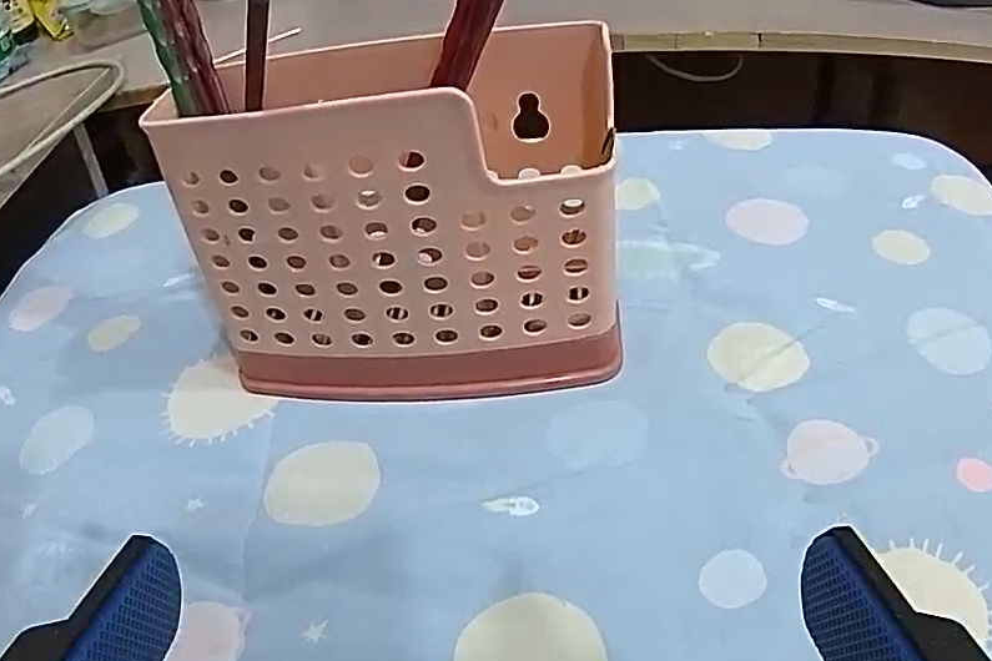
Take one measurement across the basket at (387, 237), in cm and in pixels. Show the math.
Real size ~ 16.0 cm
Opposite edges: (371, 42), (405, 398)
Size in pixels = sqrt((405 - 371)**2 + (398 - 42)**2) = 358 px
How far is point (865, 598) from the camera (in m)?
0.087
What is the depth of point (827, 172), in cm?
46.2
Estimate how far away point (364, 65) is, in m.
0.317
